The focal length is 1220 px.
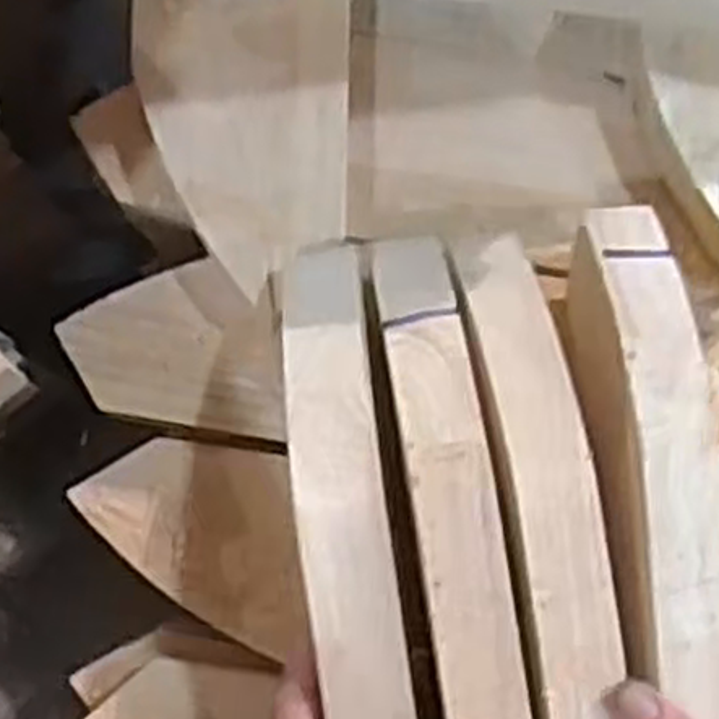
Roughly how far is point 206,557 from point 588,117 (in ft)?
0.867

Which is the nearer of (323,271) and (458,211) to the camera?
(323,271)

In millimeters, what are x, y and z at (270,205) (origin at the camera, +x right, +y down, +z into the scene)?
(-39, -65, 538)

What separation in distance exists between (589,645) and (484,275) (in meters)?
0.159

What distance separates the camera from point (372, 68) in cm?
58.3

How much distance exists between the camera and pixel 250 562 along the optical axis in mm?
539

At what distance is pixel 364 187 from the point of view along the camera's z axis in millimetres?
573

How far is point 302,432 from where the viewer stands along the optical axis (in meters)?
0.459

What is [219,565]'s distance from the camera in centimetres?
53.8

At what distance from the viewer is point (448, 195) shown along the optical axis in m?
0.570

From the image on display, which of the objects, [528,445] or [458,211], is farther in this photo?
[458,211]

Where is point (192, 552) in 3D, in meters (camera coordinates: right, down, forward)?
(-0.075, 0.086, 0.538)

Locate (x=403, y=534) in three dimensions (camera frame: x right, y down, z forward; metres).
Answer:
(0.017, 0.066, 0.459)

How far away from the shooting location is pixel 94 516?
53.8 centimetres

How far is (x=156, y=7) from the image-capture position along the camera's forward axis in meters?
0.548

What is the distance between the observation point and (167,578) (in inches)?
21.15

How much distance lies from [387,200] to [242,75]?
0.084m

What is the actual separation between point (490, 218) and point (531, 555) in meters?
0.179

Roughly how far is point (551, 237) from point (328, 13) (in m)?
0.138

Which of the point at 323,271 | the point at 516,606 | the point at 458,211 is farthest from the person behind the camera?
the point at 458,211

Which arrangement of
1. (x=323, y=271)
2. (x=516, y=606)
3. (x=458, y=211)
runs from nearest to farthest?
(x=516, y=606) → (x=323, y=271) → (x=458, y=211)
